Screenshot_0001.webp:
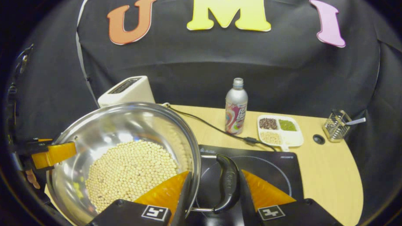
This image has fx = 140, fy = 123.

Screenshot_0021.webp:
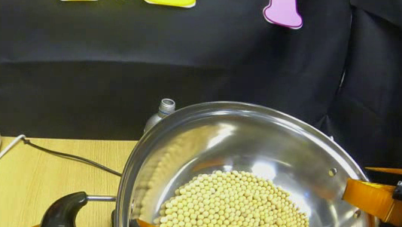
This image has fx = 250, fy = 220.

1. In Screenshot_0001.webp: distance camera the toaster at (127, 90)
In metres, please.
0.453m
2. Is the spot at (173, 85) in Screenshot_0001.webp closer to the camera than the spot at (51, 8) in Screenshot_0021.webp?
nope
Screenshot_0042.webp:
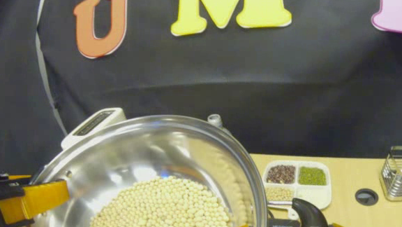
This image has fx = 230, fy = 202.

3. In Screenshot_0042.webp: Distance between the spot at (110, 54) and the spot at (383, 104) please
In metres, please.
0.938m
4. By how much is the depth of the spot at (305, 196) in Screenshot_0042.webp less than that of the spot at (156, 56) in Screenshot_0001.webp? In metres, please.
0.210m
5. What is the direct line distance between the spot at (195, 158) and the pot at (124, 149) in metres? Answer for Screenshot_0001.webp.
0.181m
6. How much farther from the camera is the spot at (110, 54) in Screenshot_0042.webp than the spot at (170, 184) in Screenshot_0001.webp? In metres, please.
0.668m
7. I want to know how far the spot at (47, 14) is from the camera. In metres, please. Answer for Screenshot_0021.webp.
0.437m
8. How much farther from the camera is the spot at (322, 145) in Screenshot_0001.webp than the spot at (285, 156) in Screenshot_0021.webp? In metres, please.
0.068m
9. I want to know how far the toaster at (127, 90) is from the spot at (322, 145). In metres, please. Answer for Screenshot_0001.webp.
0.724m
